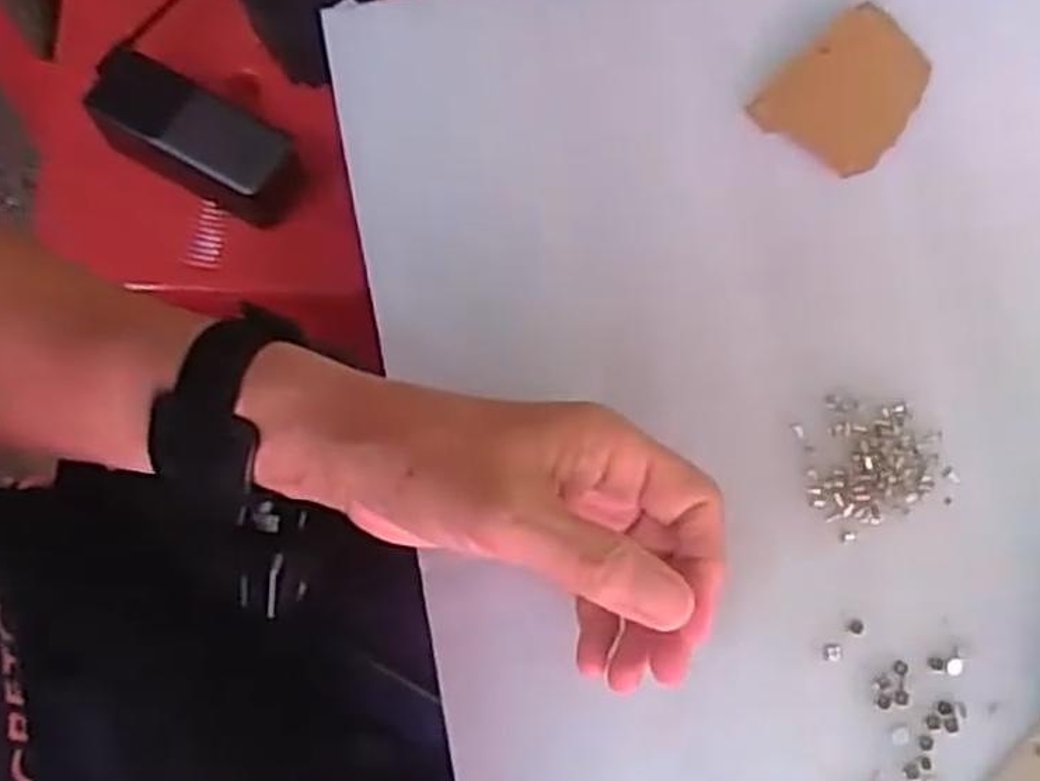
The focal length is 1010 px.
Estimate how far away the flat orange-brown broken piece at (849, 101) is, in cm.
43.3
